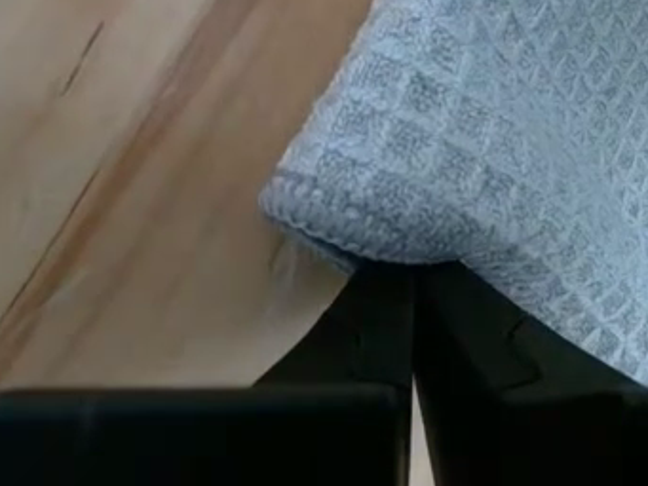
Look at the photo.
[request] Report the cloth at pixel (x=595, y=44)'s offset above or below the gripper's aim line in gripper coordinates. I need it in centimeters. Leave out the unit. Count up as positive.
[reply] 3.7
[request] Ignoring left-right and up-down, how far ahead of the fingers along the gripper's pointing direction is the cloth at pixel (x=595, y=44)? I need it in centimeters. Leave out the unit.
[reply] 2.0
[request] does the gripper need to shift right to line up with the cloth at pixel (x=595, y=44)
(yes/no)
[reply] yes
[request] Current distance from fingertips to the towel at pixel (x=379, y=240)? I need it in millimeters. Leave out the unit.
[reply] 23
